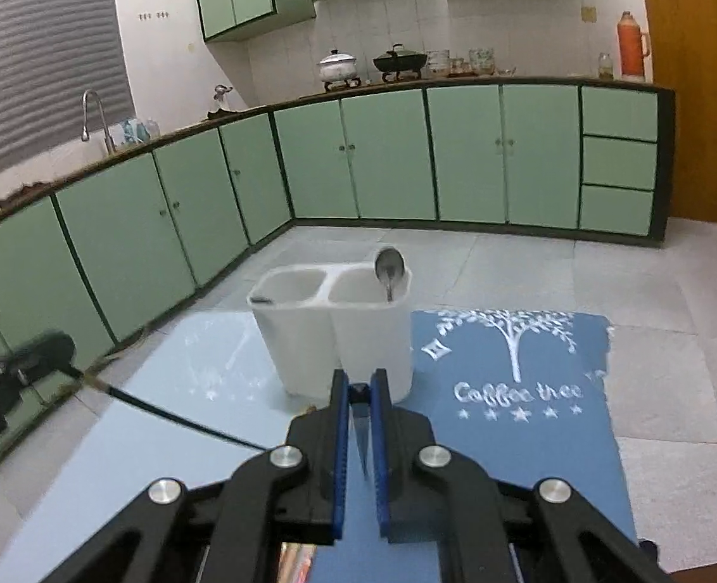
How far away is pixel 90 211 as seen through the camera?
1.24m

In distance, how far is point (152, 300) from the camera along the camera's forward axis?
5.113 feet

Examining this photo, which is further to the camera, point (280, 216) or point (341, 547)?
point (280, 216)

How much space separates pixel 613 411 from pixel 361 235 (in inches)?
61.90

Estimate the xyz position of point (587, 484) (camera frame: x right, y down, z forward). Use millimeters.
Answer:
(191, 162, 255)

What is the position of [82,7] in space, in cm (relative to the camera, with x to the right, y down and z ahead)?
(-152.7, -155.6, 127.9)

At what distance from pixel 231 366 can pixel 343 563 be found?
29.4cm

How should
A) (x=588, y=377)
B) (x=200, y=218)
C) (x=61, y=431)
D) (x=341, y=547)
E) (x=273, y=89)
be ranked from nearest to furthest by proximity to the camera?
(x=341, y=547) < (x=588, y=377) < (x=61, y=431) < (x=200, y=218) < (x=273, y=89)

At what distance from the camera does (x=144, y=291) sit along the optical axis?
1.51 metres

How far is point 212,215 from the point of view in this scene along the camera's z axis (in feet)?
5.94

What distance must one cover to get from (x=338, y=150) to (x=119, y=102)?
51.95 inches

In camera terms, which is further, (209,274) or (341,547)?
(209,274)

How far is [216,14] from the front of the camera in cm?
194.5

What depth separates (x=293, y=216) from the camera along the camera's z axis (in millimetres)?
2429

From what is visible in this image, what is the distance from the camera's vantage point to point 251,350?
49.3 centimetres

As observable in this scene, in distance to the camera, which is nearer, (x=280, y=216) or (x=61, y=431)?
(x=61, y=431)

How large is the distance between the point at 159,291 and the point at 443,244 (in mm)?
1356

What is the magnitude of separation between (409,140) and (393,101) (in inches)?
8.54

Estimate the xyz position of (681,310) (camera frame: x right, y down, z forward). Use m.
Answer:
(1.231, 0.075, 1.098)

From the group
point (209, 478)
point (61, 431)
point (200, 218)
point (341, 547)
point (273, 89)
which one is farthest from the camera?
point (273, 89)

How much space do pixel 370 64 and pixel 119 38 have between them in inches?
62.30

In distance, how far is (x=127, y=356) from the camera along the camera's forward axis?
4.711 ft

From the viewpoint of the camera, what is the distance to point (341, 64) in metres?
1.96
